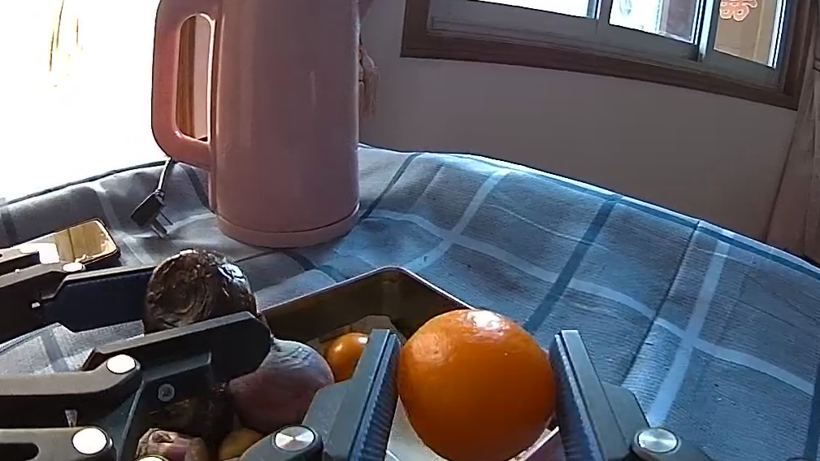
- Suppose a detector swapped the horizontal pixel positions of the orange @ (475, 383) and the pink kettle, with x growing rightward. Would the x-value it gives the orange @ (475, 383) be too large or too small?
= too small
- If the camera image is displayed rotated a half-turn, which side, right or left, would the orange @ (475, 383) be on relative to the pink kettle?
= left
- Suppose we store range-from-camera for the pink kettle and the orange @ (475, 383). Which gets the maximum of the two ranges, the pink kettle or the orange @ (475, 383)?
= the pink kettle
